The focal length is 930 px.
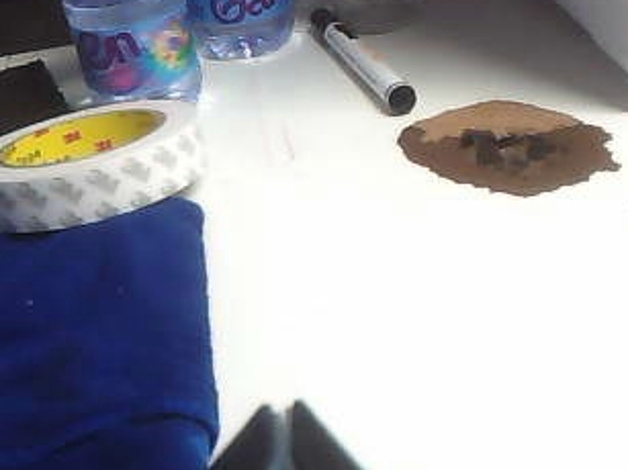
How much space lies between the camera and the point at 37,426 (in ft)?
1.055

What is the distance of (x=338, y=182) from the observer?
45.2 centimetres

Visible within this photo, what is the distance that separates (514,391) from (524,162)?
151 mm

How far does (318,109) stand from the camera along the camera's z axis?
0.521 m

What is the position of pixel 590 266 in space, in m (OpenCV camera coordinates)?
(0.109, 0.012, 0.372)

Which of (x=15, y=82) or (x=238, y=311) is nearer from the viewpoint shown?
(x=238, y=311)

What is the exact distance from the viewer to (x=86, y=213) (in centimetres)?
41.5

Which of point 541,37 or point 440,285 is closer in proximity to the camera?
point 440,285

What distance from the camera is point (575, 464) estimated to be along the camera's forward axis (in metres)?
0.296

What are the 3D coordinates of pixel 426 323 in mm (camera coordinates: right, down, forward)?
(43, 34, 358)

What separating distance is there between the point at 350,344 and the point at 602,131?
7.28 inches

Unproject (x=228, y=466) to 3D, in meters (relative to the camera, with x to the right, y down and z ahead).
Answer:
(-0.008, 0.021, 0.086)

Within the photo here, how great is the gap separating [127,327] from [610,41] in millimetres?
301

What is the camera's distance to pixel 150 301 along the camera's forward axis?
1.212 feet

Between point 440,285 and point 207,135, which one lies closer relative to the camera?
point 440,285

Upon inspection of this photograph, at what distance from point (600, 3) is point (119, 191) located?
277mm

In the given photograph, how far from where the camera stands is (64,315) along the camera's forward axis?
1.207 ft

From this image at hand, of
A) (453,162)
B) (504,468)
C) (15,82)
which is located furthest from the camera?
(15,82)

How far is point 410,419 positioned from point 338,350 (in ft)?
0.147

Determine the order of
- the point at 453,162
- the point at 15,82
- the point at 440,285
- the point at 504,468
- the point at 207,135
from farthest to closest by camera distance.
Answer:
the point at 15,82, the point at 207,135, the point at 453,162, the point at 440,285, the point at 504,468

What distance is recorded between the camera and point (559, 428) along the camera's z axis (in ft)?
1.012

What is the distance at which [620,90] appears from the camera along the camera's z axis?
0.489 m

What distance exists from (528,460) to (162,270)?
0.166 m
